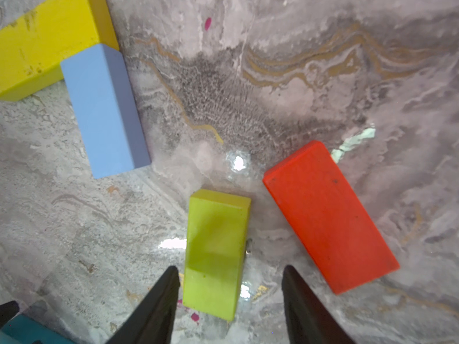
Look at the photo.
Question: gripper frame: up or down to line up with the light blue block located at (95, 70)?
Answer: Up.

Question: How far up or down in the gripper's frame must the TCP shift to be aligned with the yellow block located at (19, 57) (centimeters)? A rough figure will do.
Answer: Up by 9 cm.

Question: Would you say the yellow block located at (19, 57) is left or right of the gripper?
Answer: Left.

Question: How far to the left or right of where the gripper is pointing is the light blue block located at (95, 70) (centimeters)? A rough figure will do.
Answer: Left by 7 cm.

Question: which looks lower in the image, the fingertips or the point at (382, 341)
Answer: The point at (382, 341).

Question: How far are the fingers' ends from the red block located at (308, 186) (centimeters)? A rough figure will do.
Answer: 6 cm.

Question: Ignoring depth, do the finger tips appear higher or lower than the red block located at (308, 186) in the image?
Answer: Lower.

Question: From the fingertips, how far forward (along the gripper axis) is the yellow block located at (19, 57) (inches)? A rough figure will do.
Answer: 2 in.

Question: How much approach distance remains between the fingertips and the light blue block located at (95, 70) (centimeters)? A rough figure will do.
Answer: 4 cm.

